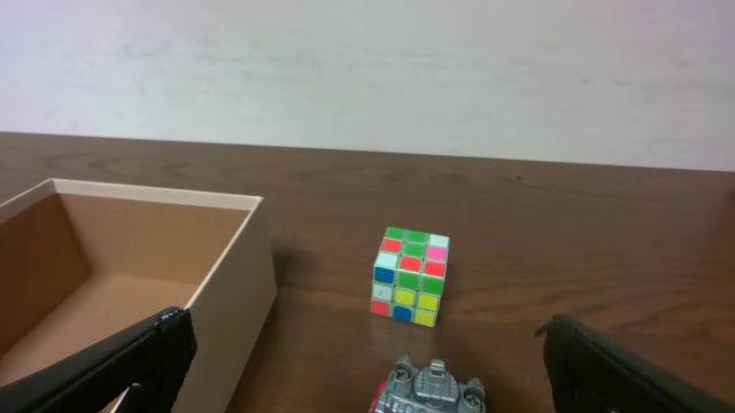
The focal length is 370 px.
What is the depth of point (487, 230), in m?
0.434
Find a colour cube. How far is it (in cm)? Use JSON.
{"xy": [409, 269], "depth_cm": 28.4}
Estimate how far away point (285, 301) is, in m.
0.330
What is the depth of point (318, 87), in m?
0.580
